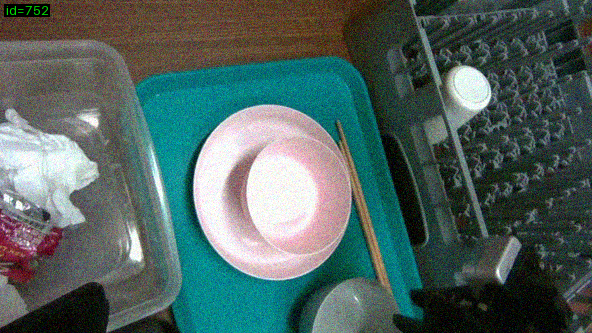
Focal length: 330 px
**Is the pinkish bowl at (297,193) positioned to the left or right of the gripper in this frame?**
right

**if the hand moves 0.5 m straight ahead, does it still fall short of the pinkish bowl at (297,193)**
no

